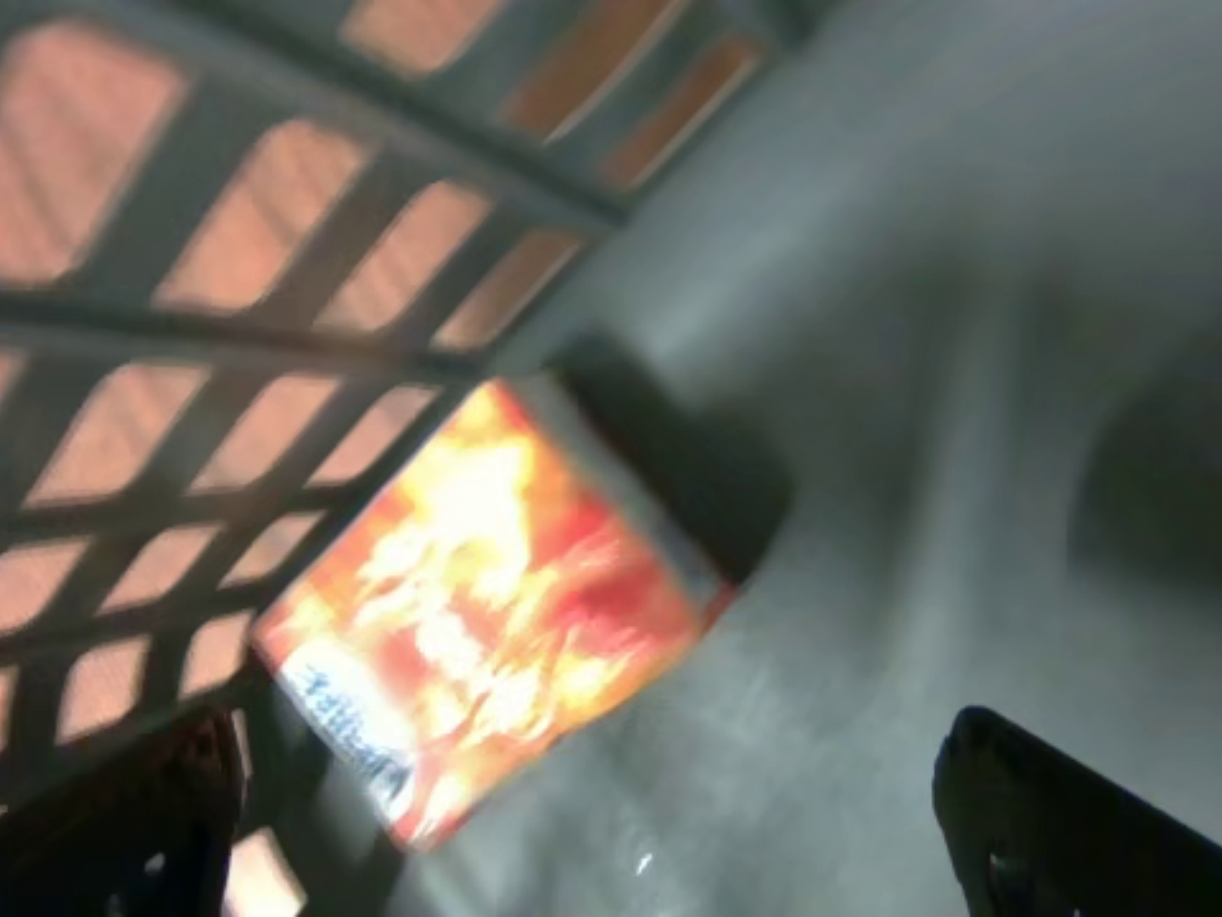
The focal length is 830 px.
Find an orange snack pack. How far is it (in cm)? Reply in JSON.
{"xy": [512, 589], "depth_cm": 13.0}
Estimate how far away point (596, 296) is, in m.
0.15
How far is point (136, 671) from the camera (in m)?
0.15
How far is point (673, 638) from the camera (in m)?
0.12
